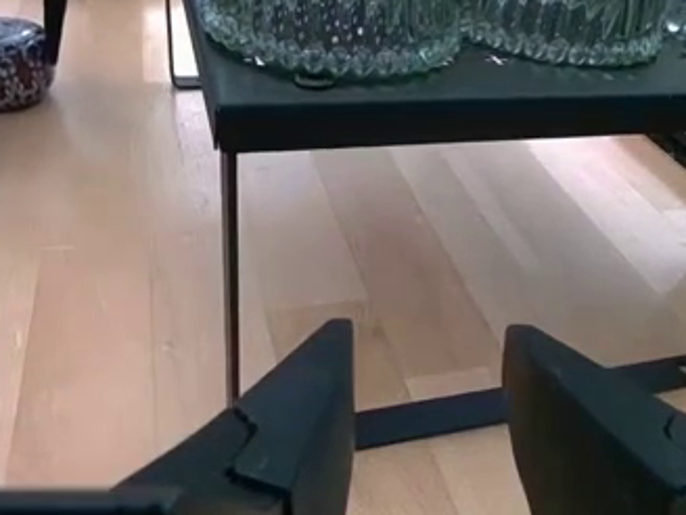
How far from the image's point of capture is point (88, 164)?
37.5cm

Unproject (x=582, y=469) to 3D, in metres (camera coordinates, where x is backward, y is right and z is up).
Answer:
(-0.075, 0.027, -0.024)

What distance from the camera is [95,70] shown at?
471 mm

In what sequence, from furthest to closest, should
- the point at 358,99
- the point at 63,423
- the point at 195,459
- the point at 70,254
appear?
the point at 70,254 → the point at 63,423 → the point at 358,99 → the point at 195,459

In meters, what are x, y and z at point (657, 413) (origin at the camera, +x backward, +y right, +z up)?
(-0.072, 0.034, -0.017)

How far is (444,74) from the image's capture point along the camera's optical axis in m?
0.167

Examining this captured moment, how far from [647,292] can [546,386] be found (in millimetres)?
270

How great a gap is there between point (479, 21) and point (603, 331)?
17.1 cm

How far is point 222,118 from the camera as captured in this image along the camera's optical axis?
0.143 meters

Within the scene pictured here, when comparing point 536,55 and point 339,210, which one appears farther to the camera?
point 339,210

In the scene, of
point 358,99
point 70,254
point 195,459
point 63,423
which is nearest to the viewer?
point 195,459

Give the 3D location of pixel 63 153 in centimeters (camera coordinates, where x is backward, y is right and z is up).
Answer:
(-38.1, -15.4, 5.7)

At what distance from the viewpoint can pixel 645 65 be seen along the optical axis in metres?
0.185

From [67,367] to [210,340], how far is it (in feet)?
0.175

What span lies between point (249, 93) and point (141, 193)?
0.226 metres

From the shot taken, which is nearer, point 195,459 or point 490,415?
point 195,459

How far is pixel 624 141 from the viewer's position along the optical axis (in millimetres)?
452

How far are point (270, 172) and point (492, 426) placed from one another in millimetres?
196

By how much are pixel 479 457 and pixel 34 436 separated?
15.4 cm

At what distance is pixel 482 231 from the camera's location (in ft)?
1.163

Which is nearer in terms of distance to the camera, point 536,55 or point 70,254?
point 536,55

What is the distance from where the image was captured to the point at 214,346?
275 mm

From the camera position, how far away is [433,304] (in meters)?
0.306
